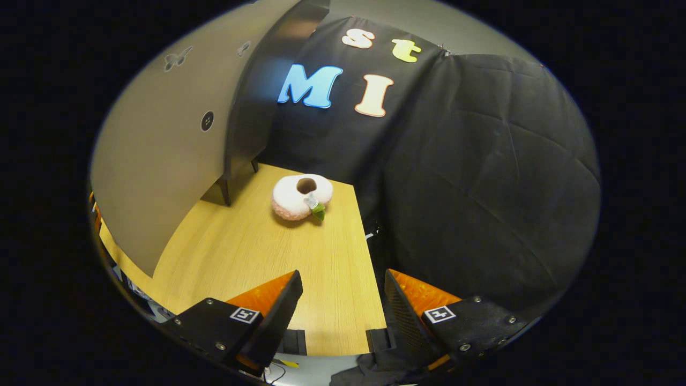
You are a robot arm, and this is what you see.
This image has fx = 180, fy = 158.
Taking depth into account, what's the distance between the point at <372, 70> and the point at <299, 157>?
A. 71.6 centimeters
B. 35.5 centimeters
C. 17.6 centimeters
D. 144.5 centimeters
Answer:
A.
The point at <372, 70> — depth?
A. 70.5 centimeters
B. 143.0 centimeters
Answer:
A.
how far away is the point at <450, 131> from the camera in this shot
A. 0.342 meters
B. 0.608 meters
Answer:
B.
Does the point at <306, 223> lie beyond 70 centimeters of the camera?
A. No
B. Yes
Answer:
A.
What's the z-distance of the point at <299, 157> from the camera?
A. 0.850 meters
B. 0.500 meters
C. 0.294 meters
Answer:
A.
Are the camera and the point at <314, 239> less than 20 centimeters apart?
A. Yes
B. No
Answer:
B.
